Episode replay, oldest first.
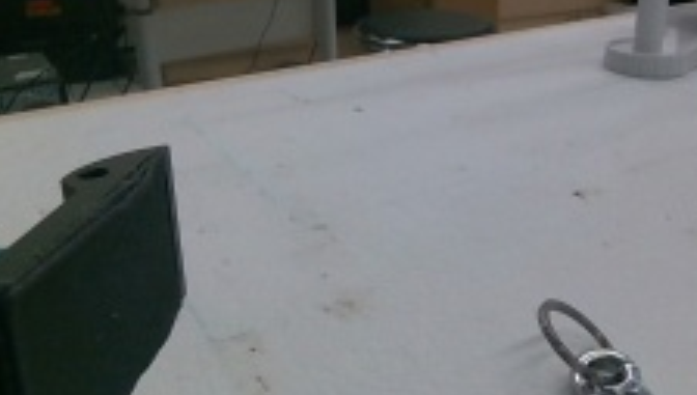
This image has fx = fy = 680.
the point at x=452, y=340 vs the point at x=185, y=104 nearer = the point at x=452, y=340
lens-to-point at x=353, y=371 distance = 202 millimetres
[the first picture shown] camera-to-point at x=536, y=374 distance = 197 millimetres
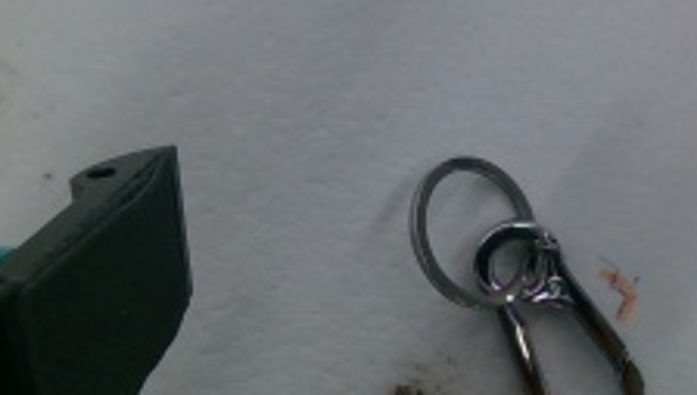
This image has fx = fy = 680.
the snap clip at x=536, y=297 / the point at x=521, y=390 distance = 20 millimetres
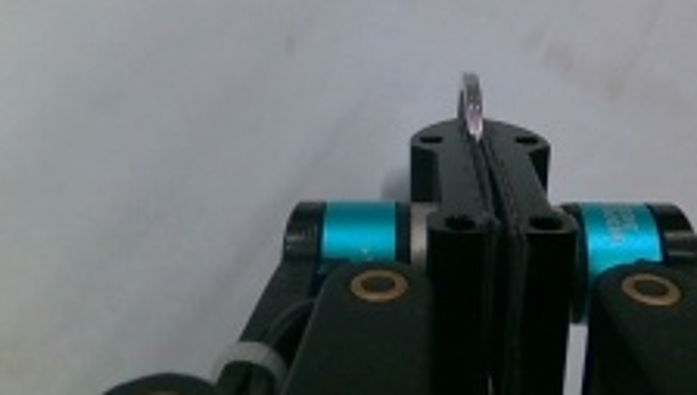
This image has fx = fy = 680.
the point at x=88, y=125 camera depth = 173 millimetres
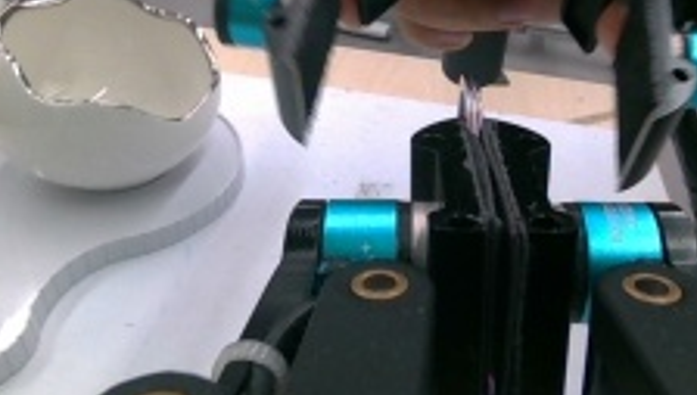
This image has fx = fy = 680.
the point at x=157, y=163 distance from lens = 395 millimetres
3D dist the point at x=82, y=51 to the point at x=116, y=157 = 102 millimetres
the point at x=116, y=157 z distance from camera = 377 millimetres
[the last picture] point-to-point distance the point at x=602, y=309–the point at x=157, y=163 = 355 millimetres
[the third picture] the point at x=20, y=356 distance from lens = 163 millimetres
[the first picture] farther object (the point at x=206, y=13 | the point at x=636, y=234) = the point at x=206, y=13
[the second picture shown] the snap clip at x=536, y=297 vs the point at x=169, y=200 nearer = the point at x=169, y=200
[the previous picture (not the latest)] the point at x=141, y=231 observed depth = 169 millimetres
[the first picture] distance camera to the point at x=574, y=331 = 214 millimetres
